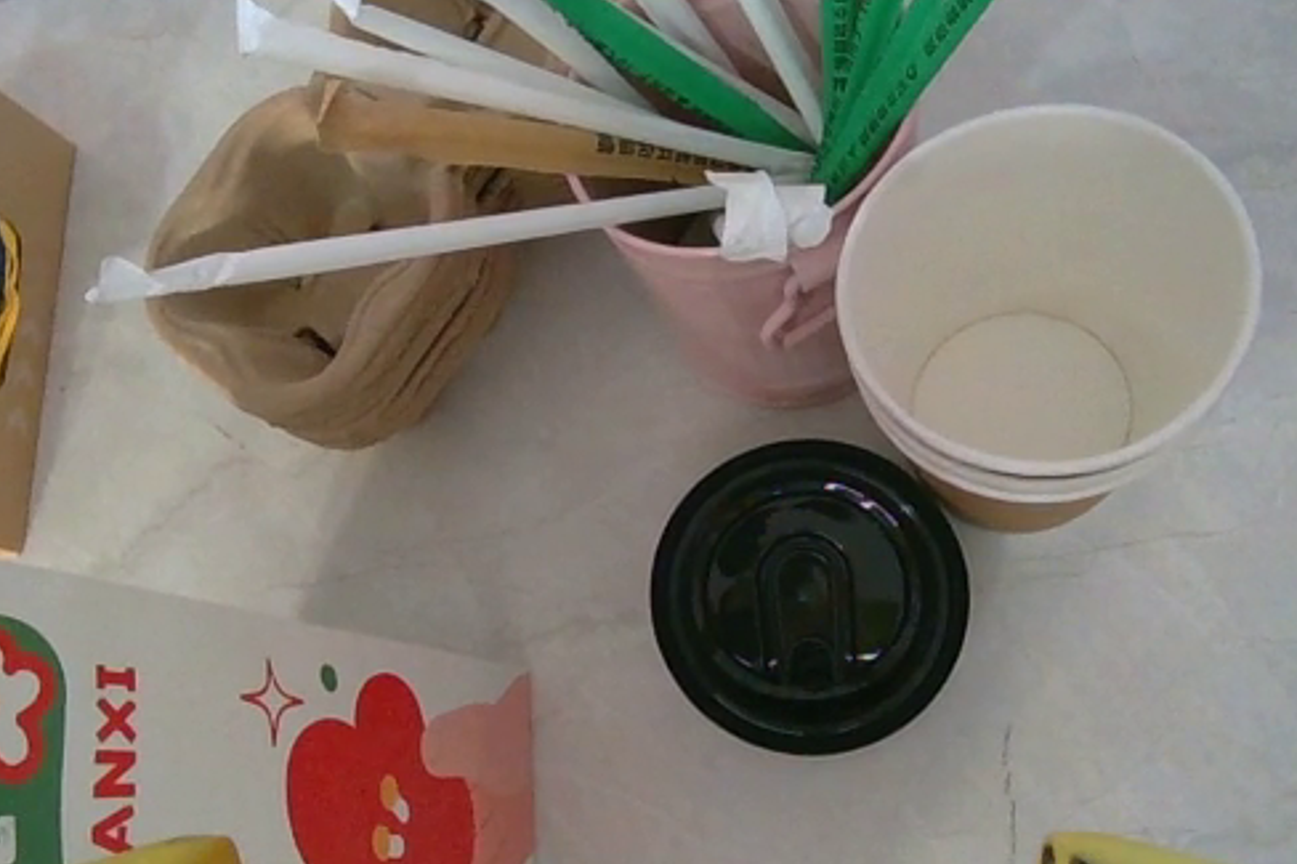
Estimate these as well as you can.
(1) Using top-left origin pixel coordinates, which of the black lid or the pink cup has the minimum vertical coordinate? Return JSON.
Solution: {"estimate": "the pink cup"}
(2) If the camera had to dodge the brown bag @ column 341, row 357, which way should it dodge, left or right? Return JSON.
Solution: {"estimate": "right"}
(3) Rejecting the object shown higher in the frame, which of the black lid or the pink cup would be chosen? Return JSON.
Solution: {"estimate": "the black lid"}
